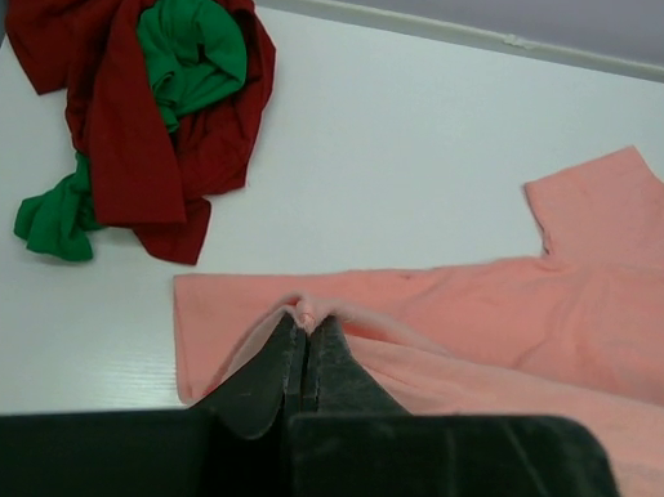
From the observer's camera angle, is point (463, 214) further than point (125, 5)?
Yes

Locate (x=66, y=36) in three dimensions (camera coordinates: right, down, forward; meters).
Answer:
(-0.288, -0.229, 0.552)

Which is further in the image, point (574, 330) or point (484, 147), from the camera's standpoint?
point (484, 147)

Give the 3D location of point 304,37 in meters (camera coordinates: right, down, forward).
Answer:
(-0.033, -0.254, 0.617)

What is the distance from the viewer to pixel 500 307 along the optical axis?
516mm

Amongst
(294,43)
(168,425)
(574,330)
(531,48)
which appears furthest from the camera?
(531,48)

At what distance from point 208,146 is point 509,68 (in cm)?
40.6

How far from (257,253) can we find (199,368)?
124mm

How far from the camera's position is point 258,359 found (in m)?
0.10

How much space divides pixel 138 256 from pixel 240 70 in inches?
8.10

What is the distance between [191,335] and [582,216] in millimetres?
448

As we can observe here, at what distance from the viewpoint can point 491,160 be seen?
1.937 ft

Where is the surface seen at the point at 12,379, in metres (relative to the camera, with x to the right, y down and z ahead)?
(-0.272, 0.111, 0.422)

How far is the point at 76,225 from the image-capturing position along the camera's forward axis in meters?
0.46

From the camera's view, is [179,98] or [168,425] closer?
[168,425]

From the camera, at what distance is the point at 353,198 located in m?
0.54

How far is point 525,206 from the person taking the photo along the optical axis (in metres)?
0.57

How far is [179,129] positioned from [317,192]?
0.15 meters

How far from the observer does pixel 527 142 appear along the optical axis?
0.61 m

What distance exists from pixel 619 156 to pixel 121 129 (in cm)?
56.9

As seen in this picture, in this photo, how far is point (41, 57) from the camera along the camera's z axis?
0.54m

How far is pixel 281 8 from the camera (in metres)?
0.64

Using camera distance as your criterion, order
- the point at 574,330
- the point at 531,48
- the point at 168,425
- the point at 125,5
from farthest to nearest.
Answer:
the point at 531,48
the point at 574,330
the point at 125,5
the point at 168,425
